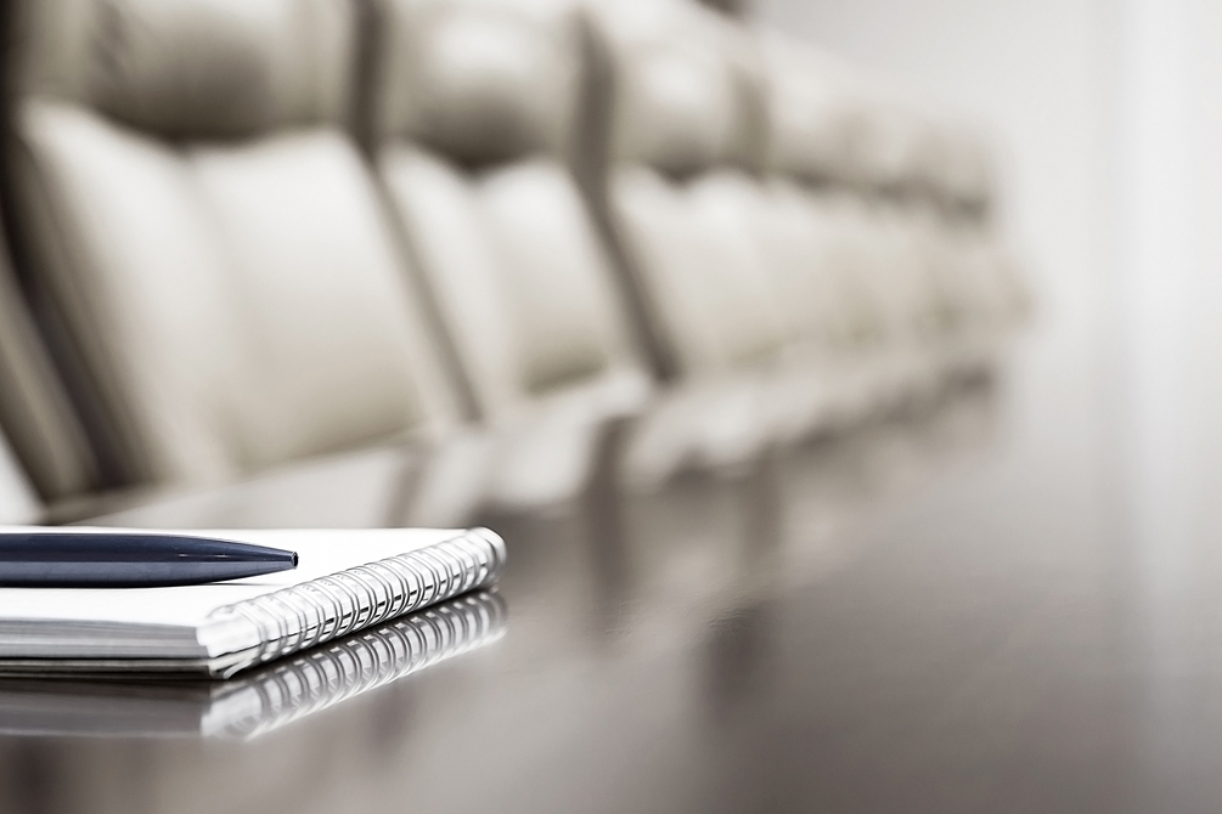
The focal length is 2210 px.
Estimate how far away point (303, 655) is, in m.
0.390
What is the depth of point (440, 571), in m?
0.428
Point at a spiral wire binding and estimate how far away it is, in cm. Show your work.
Location: (367, 594)
Edges: (210, 617), (503, 548)
Size in pixels = sqrt((503 - 210)^2 + (617 - 548)^2) = 301 px
Real size ≈ 5.5 cm
Distance from the camera = focal length * real size / size in pixels = 2210 * 5.5 / 301 = 40.4 cm
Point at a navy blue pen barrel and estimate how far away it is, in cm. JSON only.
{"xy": [82, 561], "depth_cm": 40.5}
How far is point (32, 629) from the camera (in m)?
0.376
